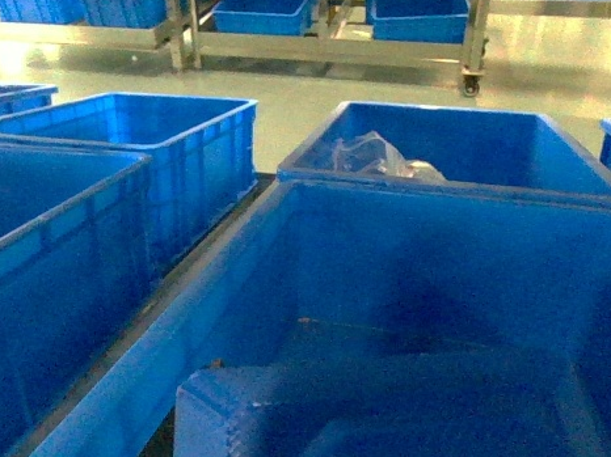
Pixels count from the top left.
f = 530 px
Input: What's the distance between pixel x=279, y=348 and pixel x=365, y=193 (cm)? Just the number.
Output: 17.3
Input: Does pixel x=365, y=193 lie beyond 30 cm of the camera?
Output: Yes.
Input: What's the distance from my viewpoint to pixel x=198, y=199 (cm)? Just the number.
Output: 77.5
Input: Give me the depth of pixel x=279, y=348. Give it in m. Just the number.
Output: 0.513
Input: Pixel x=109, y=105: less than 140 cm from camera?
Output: Yes.
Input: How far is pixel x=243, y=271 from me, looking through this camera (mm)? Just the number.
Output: 378
